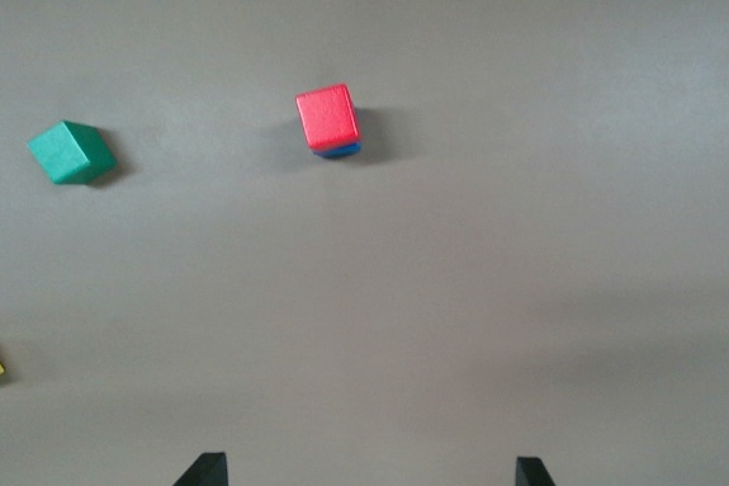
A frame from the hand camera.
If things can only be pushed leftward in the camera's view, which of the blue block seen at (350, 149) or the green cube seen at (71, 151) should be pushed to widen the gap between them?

the green cube

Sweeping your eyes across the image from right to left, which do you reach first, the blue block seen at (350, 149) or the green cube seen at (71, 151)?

the blue block

